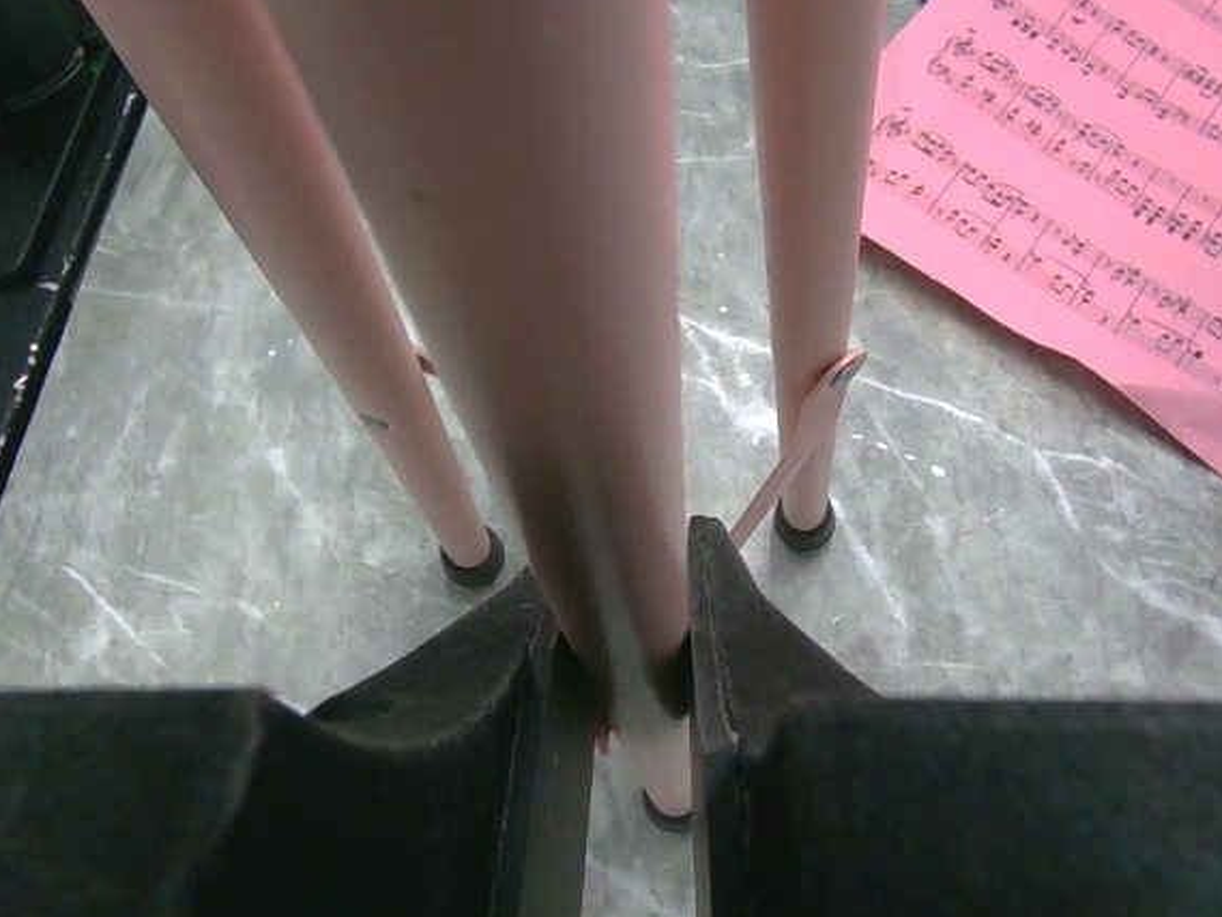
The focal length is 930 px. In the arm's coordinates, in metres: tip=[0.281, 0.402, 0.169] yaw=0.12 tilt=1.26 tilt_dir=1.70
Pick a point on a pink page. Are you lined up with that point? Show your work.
Pink page: pixel (1197, 91)
Going straight down, the gripper lands at: (672, 670)
Error right in the image ≈ 0.207 m
Error up in the image ≈ 0.223 m
Image right, in the arm's axes = (cos(yaw), sin(yaw)) = (cos(0.12), sin(0.12)) = (0.993, 0.120)
Image up, in the arm's axes = (-sin(yaw), cos(yaw)) = (-0.120, 0.993)
Move = error right × image right + error up × image up = 0.207 × (0.993, 0.120) + 0.223 × (-0.120, 0.993) = (0.179, 0.246) m
Target = tip + move = (0.281, 0.402) + (0.179, 0.246) = (0.460, 0.648) m
Distance to move = √(0.179² + 0.246²) = 0.304 m
Lined up (within 0.02 m)? 0.304 ≥ 0.02, so no
